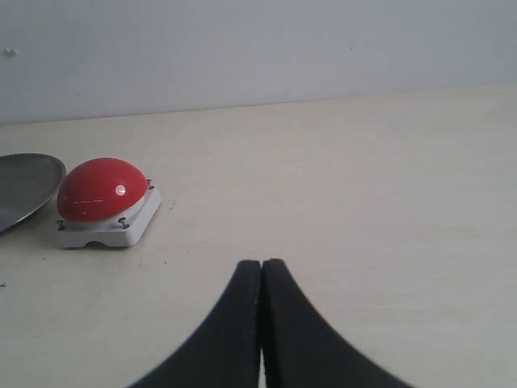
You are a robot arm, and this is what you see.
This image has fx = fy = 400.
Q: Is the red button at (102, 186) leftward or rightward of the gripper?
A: left
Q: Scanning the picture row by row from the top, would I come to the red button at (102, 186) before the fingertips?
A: yes
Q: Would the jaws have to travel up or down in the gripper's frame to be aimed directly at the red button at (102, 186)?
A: down
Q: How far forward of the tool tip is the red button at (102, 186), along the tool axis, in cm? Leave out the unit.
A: 26.5
